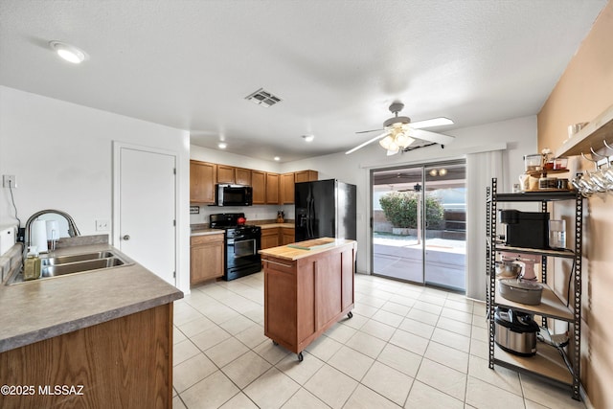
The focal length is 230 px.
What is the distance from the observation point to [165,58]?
174 cm

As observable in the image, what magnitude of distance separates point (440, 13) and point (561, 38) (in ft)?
3.11

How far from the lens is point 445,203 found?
3654 mm

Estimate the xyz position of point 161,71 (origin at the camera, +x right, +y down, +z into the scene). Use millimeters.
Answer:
(-1210, -1110, 1900)

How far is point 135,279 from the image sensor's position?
1.37 metres

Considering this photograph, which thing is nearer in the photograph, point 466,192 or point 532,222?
point 532,222

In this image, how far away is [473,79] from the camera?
201cm

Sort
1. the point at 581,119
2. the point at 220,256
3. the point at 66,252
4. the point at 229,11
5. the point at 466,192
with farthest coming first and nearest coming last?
1. the point at 220,256
2. the point at 466,192
3. the point at 66,252
4. the point at 581,119
5. the point at 229,11

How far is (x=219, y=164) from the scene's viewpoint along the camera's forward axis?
4.39 m

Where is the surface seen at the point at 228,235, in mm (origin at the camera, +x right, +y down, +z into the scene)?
(-1376, 540, 4016)

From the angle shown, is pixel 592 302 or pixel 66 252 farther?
pixel 66 252

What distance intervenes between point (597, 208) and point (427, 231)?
2.28 meters

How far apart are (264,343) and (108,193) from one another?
2.50m

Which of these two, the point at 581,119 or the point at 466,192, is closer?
the point at 581,119

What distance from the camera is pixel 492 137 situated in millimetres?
3064

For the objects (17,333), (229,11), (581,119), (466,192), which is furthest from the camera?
(466,192)

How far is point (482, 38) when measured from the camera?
1.52 m

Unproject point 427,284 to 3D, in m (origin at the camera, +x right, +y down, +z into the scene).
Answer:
(1.99, 1.30, 3.74)

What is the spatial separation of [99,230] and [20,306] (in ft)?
6.59

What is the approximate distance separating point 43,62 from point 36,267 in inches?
63.5

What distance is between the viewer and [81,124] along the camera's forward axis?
8.30 ft

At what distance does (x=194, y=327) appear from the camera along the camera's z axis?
253 cm

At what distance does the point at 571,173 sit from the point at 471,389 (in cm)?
189
